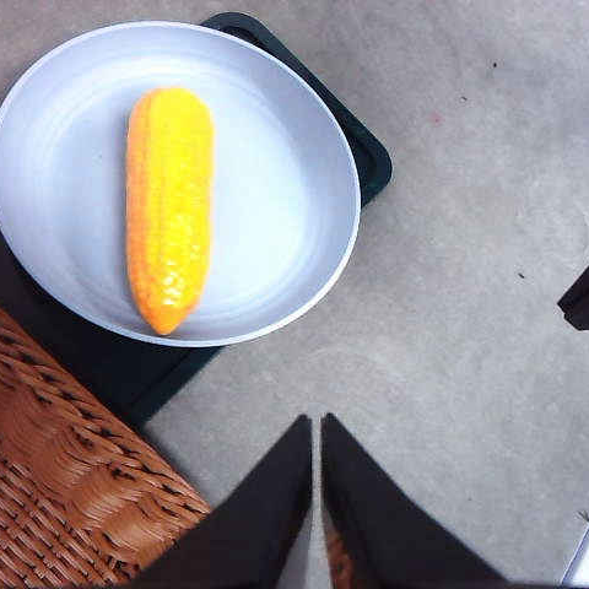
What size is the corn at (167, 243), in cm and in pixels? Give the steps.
Actual span ≈ 13.9 cm
Edges: (165, 334), (171, 89)
Span in the image = √((171 - 165)² + (334 - 89)²) = 245 px
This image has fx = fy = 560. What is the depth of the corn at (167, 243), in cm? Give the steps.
Distance = focal length · actual span / span in the image = 560 · 13.9 / 245 = 31.8 cm
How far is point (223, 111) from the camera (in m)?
0.37
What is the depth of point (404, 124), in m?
0.43
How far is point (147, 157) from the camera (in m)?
0.30
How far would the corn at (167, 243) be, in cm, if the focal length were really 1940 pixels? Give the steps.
Distance = focal length · actual span / span in the image = 1940 · 13.9 / 245 = 110.1 cm
